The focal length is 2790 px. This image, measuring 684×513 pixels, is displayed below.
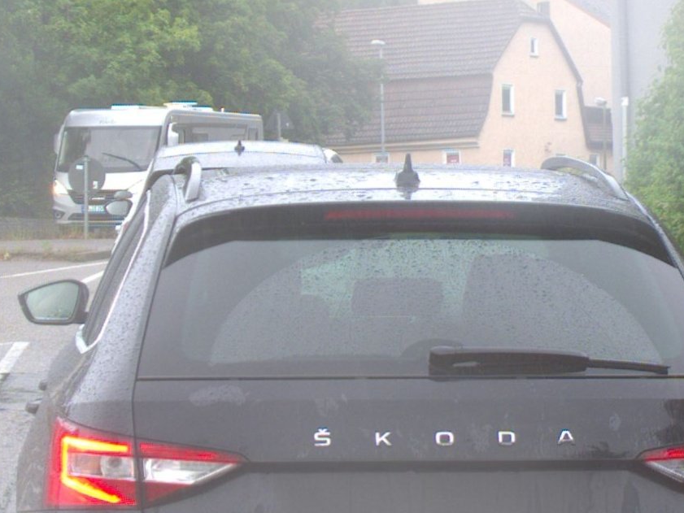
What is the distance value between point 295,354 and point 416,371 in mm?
233

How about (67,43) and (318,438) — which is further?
(67,43)

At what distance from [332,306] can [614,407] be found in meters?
0.56

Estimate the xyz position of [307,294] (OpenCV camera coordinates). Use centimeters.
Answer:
(-7, 7, 526)

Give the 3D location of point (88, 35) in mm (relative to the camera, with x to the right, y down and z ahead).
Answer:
(-5538, -4786, 60616)

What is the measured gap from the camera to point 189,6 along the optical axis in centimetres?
6137

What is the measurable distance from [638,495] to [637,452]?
0.09m

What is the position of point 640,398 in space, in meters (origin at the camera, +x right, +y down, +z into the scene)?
(0.58, 0.27, 5.42)

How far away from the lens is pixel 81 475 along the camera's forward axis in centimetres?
540

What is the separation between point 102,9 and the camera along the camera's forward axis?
199ft

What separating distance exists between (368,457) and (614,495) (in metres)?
0.47

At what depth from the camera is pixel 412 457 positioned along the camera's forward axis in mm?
5252

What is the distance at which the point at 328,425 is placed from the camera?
531 centimetres

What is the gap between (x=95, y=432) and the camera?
5320mm

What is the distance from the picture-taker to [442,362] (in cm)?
532

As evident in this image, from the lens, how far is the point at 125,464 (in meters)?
5.32

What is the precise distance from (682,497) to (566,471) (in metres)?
0.24

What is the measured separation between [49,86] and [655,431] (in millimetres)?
52587

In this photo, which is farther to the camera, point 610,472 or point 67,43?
point 67,43

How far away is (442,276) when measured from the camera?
5328 mm
